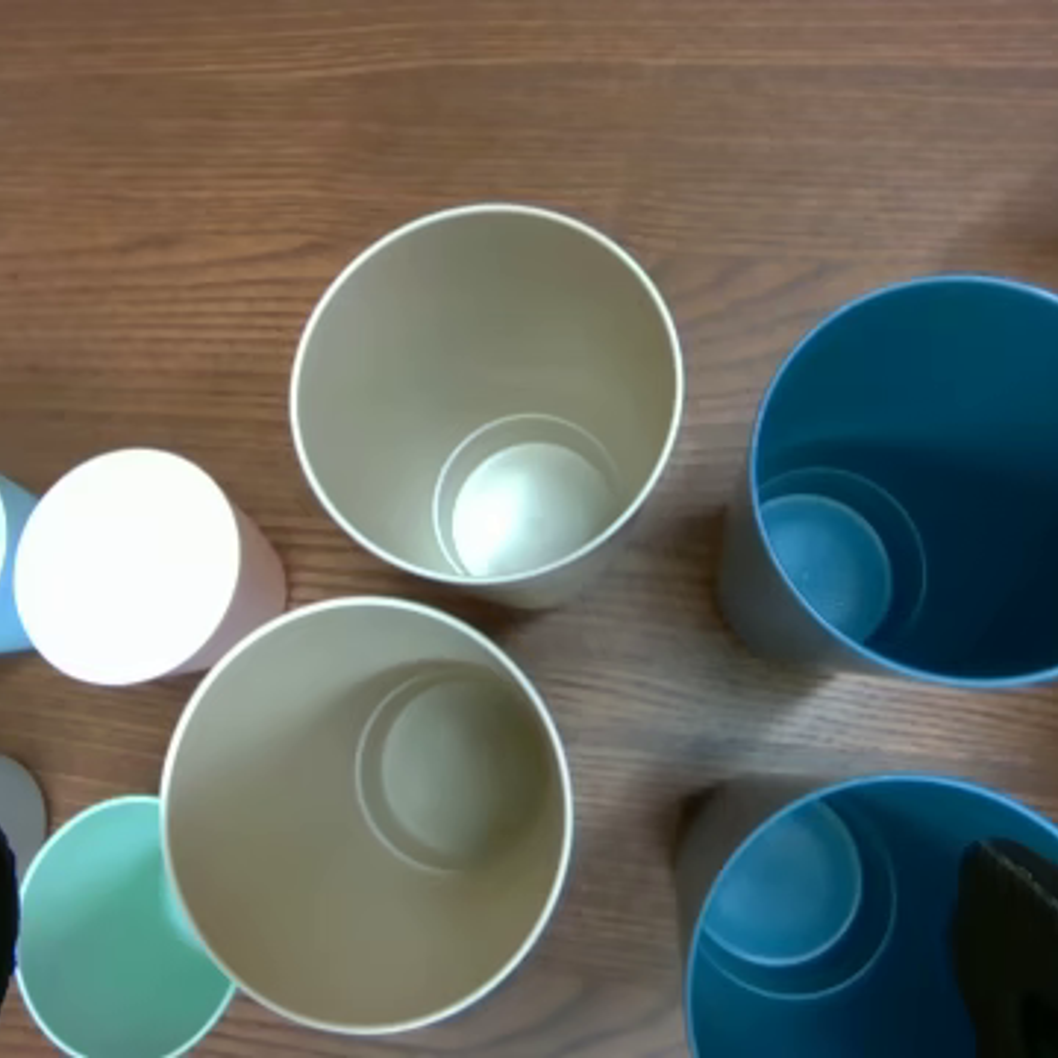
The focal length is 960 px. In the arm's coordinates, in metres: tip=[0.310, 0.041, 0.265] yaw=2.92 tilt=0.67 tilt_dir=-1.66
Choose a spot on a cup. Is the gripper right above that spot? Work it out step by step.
Cup: pixel (492, 357)
Where the gripper would land: (563, 767)
Offset right in the picture: about -0.019 m
Offset up in the picture: about 0.130 m
Picture right, in the arm's axes = (cos(yaw), sin(yaw)) = (cos(2.92), sin(2.92)) = (-0.976, 0.220)
Picture up, in the arm's axes = (-sin(yaw), cos(yaw)) = (-0.220, -0.976)
Move = offset right * picture right + offset up * picture up = -0.019 * (-0.976, 0.220) + 0.130 * (-0.220, -0.976) = (-0.010, -0.131) m
Target = tip + move = (0.310, 0.041) + (-0.010, -0.131) = (0.300, -0.090) m
Distance to move = sqrt((-0.010)^2 + (-0.131)^2) = 0.131 m
Lined up (within 0.02 m)? 0.131 >= 0.02, so no
